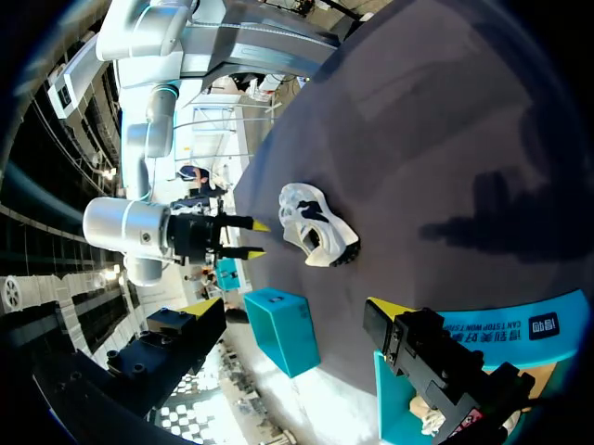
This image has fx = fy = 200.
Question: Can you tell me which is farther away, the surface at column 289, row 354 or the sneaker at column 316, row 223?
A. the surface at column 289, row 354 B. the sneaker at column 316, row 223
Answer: A.

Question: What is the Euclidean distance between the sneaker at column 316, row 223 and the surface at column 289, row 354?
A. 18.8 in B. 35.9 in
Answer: A.

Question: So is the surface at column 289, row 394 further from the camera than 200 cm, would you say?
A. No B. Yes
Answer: B.

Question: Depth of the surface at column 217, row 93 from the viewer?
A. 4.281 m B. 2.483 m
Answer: B.

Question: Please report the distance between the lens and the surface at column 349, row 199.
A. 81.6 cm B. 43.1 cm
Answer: B.

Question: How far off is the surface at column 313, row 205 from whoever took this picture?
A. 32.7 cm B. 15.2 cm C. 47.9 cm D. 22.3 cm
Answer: C.

